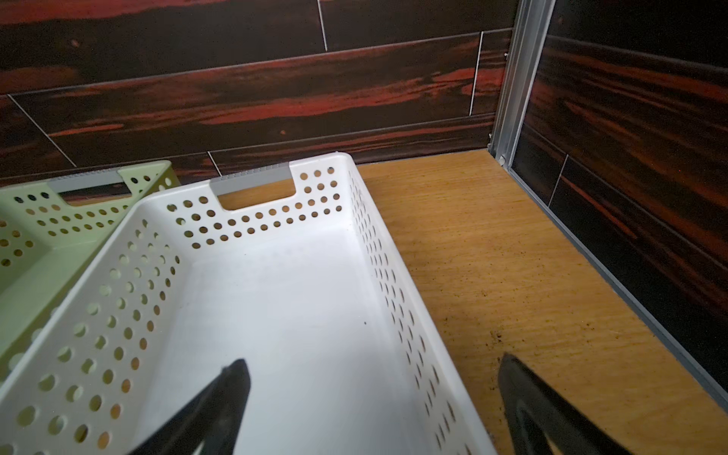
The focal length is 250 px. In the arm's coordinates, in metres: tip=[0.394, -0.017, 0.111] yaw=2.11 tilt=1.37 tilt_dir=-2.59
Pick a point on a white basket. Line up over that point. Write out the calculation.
White basket: pixel (297, 296)
Spot straight below the gripper: (384, 448)
Offset right in the picture ≈ -0.077 m
Offset up in the picture ≈ 0.108 m
Picture right, in the arm's axes = (cos(yaw), sin(yaw)) = (cos(2.11), sin(2.11)) = (-0.513, 0.858)
Picture up, in the arm's axes = (-sin(yaw), cos(yaw)) = (-0.858, -0.513)
Move = offset right × picture right + offset up × picture up = -0.077 × (-0.513, 0.858) + 0.108 × (-0.858, -0.513) = (-0.053, -0.121) m
Target = tip + move = (0.394, -0.017) + (-0.053, -0.121) = (0.341, -0.138) m
Length of the move = √((-0.053)² + (-0.121)²) = 0.132 m
Lined up already (within 0.02 m)? 0.132 ≥ 0.02, so no
